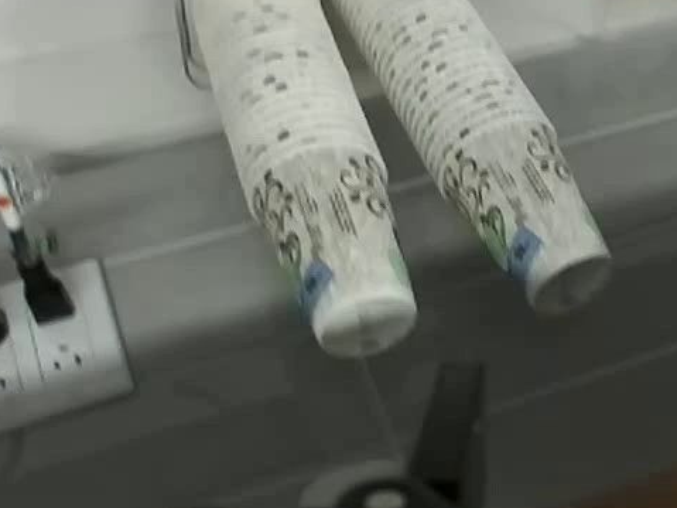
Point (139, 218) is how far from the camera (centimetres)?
82.3 centimeters
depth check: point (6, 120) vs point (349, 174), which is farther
point (6, 120)
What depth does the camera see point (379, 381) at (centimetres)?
72.3 centimeters
